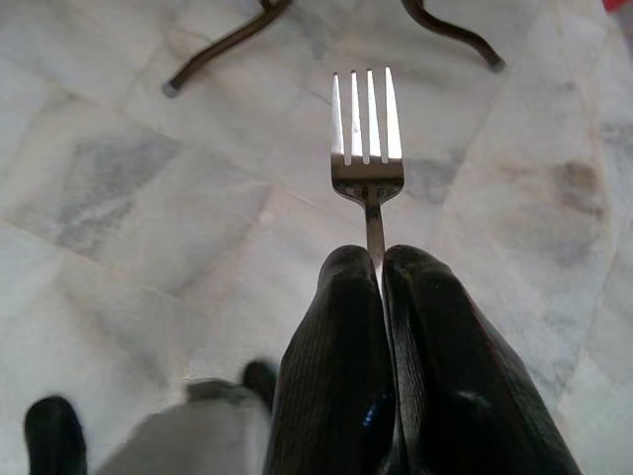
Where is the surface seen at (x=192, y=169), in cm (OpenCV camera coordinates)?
(-21.9, -11.3, 70.8)

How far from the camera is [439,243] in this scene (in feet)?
2.340

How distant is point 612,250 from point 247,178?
696 mm

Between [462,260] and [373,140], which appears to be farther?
[462,260]

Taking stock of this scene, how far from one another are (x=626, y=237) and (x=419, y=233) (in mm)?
409

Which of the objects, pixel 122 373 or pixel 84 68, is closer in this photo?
pixel 122 373

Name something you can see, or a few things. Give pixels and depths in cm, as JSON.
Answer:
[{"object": "silver fork", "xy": [368, 178], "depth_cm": 12.3}]

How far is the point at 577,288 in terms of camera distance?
0.722 meters

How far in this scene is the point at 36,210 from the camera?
67.5cm

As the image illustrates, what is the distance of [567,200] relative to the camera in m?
0.766

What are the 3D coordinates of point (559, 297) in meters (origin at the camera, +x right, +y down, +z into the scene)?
(0.441, 0.116, 0.715)

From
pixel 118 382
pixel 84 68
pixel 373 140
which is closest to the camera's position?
pixel 373 140

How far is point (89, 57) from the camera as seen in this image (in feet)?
2.630

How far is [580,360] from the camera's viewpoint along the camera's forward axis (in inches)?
27.36

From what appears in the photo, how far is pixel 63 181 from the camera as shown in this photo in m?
0.690

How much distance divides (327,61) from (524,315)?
608mm

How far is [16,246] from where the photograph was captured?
659 millimetres

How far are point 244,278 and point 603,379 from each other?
649mm
